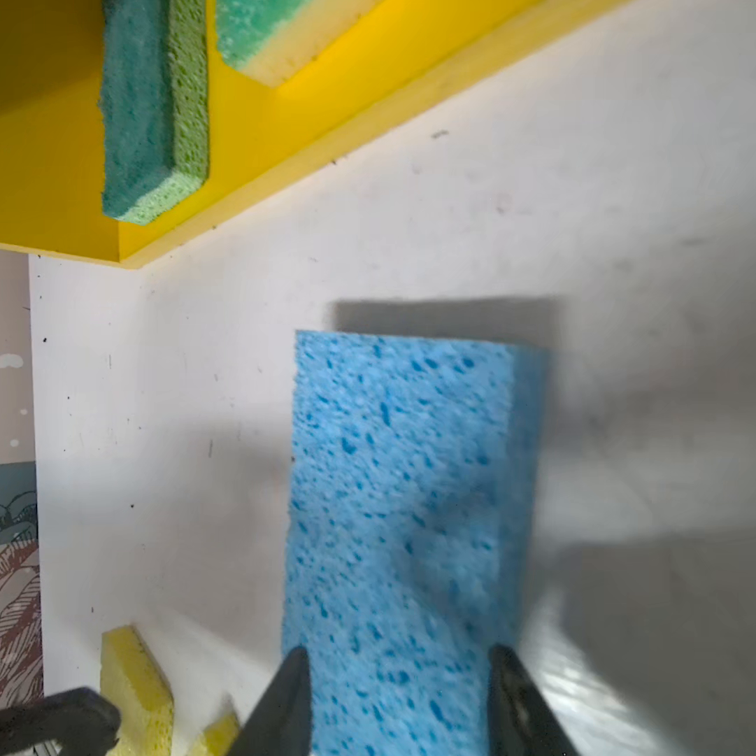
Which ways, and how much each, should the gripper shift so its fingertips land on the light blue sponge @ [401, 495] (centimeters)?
0.0 cm left, 1.7 cm up, 3.1 cm forward
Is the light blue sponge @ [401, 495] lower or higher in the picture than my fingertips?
higher
